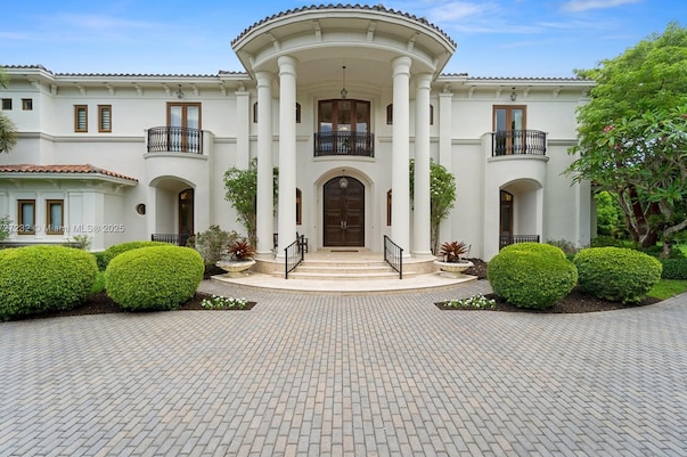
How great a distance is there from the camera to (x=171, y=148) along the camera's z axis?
13.5 m

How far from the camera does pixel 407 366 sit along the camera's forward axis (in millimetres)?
4580

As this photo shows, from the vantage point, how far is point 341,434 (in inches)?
120

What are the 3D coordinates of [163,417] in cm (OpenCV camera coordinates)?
(-190, 200, 331)

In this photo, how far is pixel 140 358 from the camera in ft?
15.7

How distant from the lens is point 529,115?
14711 mm

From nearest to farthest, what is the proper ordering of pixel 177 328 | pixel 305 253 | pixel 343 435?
pixel 343 435
pixel 177 328
pixel 305 253

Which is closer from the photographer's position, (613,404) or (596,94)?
(613,404)

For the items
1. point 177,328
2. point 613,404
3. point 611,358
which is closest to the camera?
point 613,404

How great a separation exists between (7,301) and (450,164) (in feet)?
49.3

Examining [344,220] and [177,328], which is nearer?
[177,328]

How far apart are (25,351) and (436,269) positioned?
10842 millimetres

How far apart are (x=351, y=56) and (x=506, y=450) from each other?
38.3ft

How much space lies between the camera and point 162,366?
14.8ft

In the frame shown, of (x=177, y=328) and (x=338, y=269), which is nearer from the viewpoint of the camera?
(x=177, y=328)

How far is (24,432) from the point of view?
10.1 ft

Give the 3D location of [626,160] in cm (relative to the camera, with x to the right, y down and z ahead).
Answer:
(998, -242, 1112)

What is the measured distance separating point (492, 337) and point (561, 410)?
7.56ft

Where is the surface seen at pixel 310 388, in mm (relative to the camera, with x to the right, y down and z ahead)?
(-414, 1998, 3934)

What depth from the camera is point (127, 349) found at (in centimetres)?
514

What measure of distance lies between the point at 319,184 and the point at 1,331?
1077cm

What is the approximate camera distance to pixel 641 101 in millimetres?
10704

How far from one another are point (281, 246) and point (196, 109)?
8.52 meters
